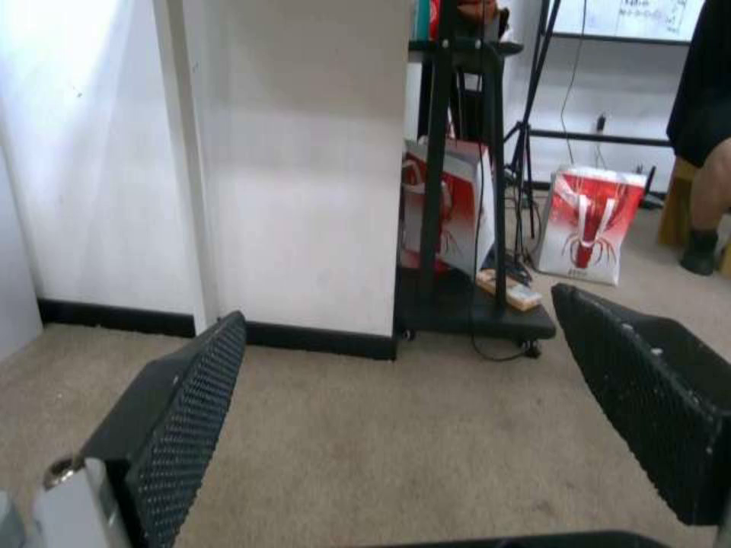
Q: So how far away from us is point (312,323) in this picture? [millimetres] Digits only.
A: 925
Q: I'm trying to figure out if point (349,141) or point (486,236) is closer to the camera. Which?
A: point (349,141)
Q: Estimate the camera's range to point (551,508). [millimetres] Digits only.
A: 630
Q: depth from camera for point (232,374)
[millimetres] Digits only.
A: 108
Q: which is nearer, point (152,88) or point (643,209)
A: point (152,88)
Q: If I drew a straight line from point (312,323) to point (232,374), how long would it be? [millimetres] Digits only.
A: 825
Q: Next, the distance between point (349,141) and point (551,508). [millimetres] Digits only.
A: 645
